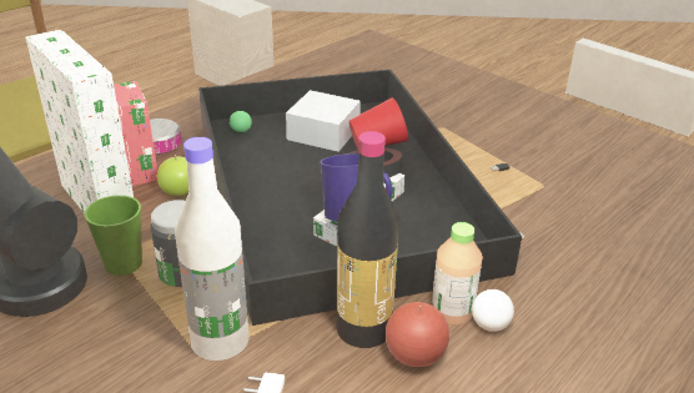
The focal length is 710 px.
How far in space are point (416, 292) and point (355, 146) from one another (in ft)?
1.395

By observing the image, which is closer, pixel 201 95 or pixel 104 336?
pixel 104 336

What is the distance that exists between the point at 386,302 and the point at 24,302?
1.590 feet

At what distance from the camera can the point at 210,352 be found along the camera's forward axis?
924mm

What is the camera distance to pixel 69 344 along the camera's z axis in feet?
3.131

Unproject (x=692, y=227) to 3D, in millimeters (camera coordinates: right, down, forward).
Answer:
(587, 53, 1186)

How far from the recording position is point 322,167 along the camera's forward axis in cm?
107.4

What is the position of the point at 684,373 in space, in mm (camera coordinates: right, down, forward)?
(444, 233, 920)

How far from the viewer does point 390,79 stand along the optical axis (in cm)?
150.6

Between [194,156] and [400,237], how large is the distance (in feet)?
1.486

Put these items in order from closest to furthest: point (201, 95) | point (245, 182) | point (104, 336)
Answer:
point (104, 336) < point (245, 182) < point (201, 95)

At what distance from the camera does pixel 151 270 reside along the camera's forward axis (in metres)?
1.077

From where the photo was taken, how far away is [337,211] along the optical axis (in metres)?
1.074

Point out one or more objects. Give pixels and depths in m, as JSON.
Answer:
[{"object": "bottle", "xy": [457, 275], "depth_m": 0.941}, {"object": "cup", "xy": [381, 122], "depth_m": 1.273}]

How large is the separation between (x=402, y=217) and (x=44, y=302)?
0.551 meters

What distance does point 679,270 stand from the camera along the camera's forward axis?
43.05 inches

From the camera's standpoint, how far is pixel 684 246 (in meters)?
1.143

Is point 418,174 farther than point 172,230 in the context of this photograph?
Yes
